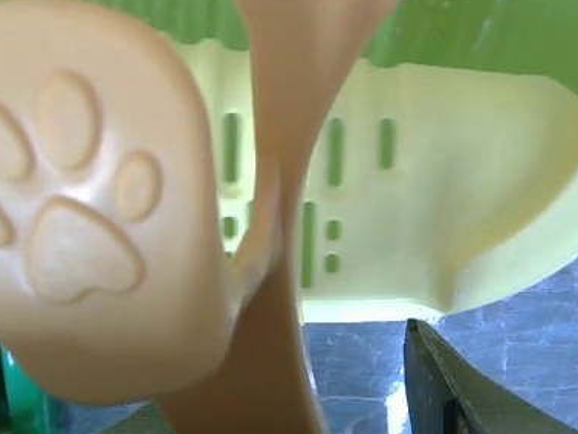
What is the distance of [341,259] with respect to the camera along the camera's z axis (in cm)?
15.2

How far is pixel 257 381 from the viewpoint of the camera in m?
0.08

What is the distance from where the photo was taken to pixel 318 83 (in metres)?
0.07

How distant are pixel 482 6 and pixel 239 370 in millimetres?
168

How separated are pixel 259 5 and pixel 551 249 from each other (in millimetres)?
98

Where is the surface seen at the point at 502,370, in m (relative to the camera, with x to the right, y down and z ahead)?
(0.117, 0.084, 0.314)

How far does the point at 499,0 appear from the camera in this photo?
19.7 centimetres

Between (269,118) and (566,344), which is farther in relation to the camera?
(566,344)

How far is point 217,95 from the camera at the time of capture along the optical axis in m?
0.14

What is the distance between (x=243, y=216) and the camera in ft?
0.47

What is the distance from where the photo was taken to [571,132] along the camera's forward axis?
12.6 cm

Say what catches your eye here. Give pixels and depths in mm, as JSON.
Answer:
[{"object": "orange litter scoop", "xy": [58, 231], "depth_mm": 55}]

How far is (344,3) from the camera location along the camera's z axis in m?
0.07

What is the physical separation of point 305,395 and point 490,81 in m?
0.09

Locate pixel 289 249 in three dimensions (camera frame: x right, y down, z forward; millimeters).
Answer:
(0, 4, 77)

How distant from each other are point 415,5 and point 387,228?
0.09 meters

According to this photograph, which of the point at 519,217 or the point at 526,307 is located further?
the point at 526,307
